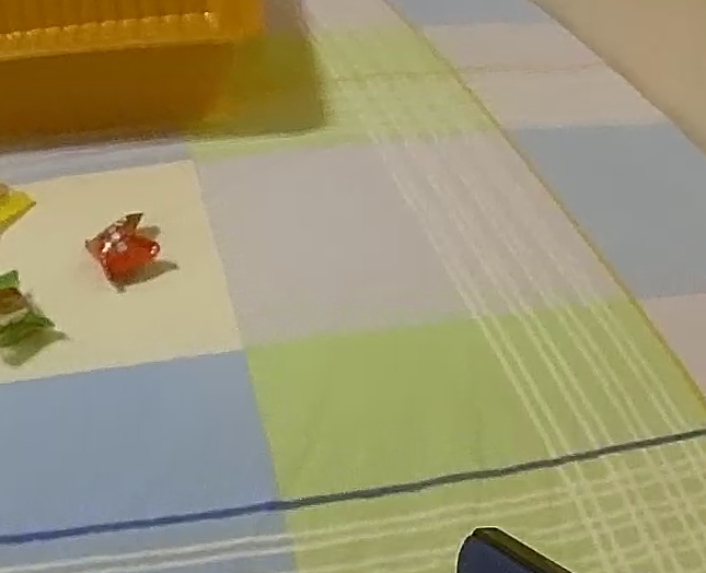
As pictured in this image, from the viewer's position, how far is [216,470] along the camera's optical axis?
27.4 centimetres

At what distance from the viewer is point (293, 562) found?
0.25m

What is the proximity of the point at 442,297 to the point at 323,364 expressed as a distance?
0.07 metres

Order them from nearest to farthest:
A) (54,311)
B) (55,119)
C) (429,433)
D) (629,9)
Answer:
(429,433) < (54,311) < (55,119) < (629,9)

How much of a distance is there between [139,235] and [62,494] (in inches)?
4.96

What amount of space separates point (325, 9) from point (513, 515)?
1.392 feet

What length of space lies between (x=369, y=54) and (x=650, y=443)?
327 millimetres

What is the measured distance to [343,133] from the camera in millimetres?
446

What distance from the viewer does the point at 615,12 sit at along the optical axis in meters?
0.52

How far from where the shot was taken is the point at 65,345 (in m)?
0.32

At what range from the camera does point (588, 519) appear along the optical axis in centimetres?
26.6

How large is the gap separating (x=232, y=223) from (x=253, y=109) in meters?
0.11

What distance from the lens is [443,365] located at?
31.7cm

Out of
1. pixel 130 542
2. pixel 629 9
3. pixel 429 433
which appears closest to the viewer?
pixel 130 542

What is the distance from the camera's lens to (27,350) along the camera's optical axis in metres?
0.31

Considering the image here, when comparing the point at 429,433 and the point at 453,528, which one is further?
the point at 429,433

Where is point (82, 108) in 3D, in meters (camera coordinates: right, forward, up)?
(-0.146, 0.429, 0.100)

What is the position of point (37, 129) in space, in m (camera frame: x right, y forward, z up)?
(-0.177, 0.439, 0.092)

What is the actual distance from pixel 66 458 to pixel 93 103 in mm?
228

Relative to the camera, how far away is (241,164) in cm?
42.0

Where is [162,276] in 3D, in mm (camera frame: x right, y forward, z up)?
(-82, 351, 5)

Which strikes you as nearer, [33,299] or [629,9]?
[33,299]

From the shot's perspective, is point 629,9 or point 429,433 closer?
point 429,433
